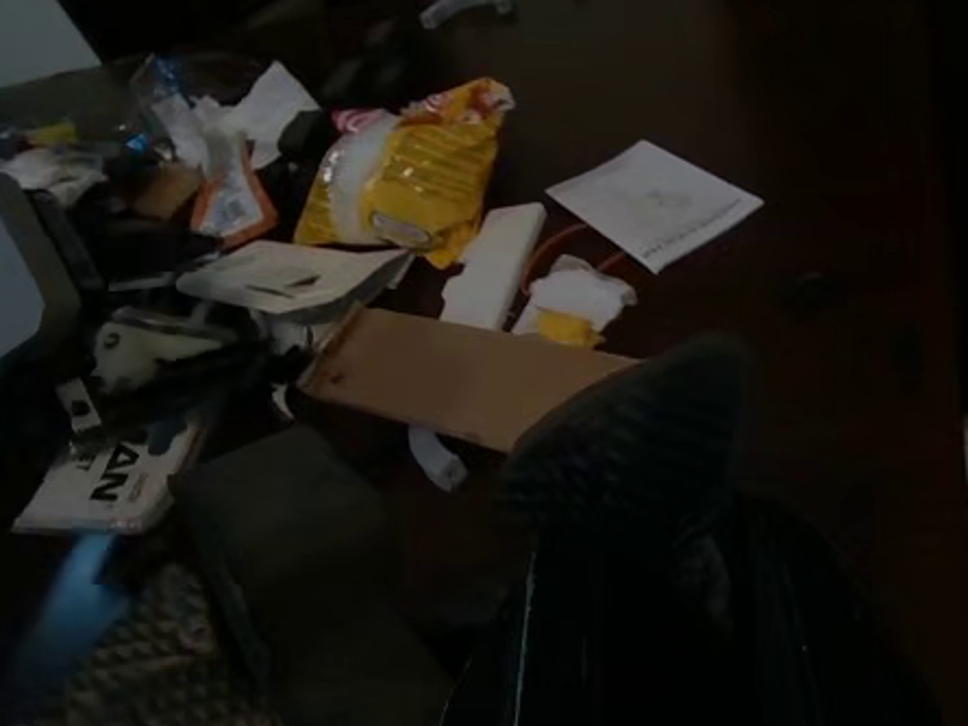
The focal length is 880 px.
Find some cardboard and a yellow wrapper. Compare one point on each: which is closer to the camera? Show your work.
Cardboard: pixel (455, 379), depth ≈ 29.2 cm
Yellow wrapper: pixel (423, 198), depth ≈ 37.1 cm
Compare the depths: 29.2 < 37.1
Closer to the camera: cardboard
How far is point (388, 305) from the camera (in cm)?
37.0
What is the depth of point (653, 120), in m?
0.417
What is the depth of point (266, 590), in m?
0.110
